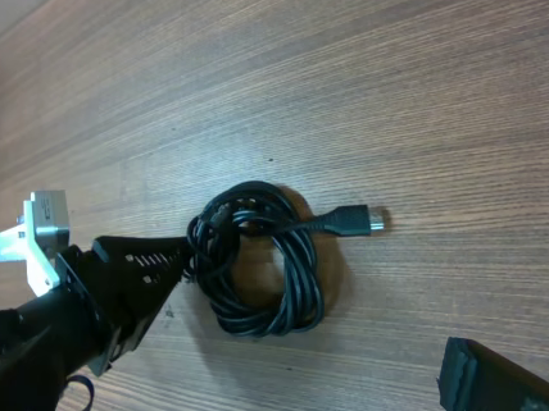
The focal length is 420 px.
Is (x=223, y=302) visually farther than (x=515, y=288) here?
Yes

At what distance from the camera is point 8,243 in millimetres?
297

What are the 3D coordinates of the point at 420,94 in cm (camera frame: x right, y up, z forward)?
(9.8, 7.5, 28.4)

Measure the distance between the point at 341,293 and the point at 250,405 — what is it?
0.120 meters

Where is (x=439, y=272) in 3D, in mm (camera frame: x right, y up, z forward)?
(103, -42, 264)

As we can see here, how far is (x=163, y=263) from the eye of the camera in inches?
11.92

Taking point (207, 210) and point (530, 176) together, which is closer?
point (530, 176)

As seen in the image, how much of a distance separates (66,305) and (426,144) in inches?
10.00

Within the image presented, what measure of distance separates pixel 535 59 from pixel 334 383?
0.243 metres

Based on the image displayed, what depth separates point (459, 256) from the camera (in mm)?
259

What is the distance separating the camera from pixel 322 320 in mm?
303

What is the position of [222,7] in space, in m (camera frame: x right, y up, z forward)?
(-0.050, 0.191, 0.396)

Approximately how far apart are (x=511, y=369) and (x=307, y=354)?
243 millimetres

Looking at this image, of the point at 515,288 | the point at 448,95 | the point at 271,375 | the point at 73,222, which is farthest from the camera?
the point at 73,222

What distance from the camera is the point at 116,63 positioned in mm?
482

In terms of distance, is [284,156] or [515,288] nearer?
[515,288]

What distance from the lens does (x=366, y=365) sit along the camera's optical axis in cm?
28.2

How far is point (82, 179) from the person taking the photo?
491mm

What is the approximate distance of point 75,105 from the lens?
0.521 meters

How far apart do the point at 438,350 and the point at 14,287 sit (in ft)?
1.784

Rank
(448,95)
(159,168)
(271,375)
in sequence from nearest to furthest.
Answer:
(448,95) → (271,375) → (159,168)

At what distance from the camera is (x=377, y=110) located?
299 millimetres

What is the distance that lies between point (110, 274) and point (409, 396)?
0.208m
